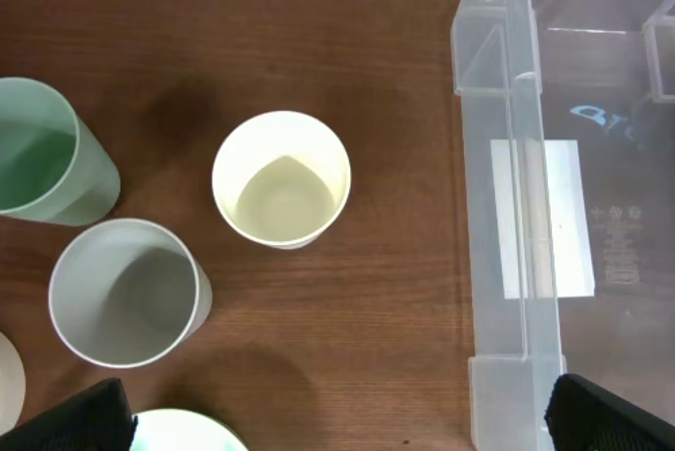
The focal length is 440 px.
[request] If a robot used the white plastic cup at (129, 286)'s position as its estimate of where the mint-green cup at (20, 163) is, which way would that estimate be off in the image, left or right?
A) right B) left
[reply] A) right
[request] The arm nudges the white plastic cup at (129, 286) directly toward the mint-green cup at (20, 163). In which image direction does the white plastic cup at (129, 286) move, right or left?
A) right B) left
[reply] B) left
